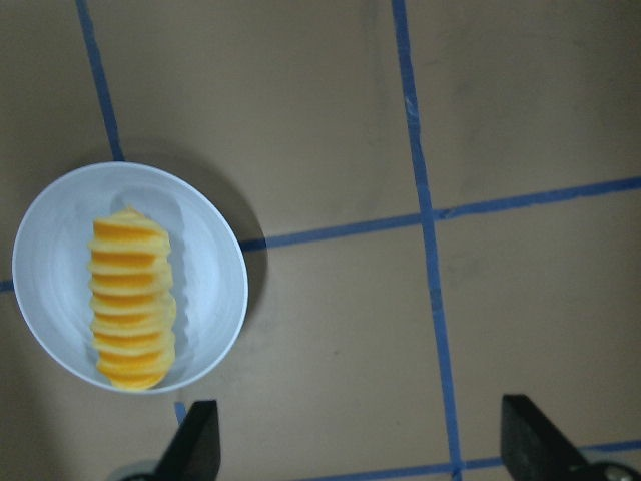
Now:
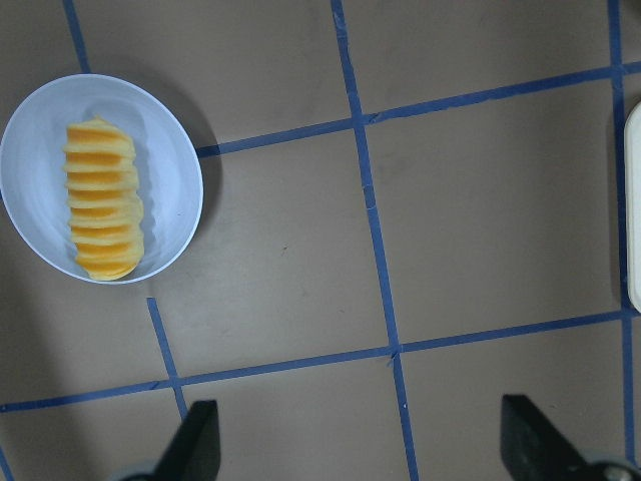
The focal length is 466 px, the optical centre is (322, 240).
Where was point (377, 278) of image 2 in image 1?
[440, 388]
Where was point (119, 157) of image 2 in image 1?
[153, 257]
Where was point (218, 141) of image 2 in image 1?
[265, 234]
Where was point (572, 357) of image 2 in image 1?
out of view
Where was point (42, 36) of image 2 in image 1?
[67, 113]
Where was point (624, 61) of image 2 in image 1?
out of view
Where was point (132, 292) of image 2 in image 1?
[159, 396]
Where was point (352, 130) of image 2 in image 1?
[419, 227]
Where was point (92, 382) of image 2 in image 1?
out of view
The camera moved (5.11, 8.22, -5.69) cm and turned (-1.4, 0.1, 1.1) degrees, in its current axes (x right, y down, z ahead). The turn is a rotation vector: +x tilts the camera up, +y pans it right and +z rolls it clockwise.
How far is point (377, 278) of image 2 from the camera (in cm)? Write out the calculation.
Match in image 1: (440, 388)
Lens distortion: small
Corrected for the turn = (440, 388) rotated by (1.4, -0.1, -1.1) degrees = (441, 373)
Disparity in y = 373 - 278 = 95 px
Pixels from centre = 373 - 240 = 133 px
Depth = (focal length × move down - pixels from centre × move ahead) / disparity = (466 × 8.22 - 133 × (-5.69)) / 95 = (3830.52 - (-756.77)) / 95 = 4587.29 / 95 = 48.3 cm
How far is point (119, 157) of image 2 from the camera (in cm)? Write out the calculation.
Match in image 1: (153, 257)
Lens distortion: small
Corrected for the turn = (153, 257) rotated by (1.4, -0.1, -1.1) degrees = (152, 249)
Disparity in y = 249 - 157 = 92 px
Pixels from centre = 249 - 240 = 9 px
Depth = (focal length × move down - pixels from centre × move ahead) / disparity = (466 × 8.22 - 9 × (-5.69)) / 92 = (3830.52 - (-51.21)) / 92 = 3881.73 / 92 = 42.2 cm
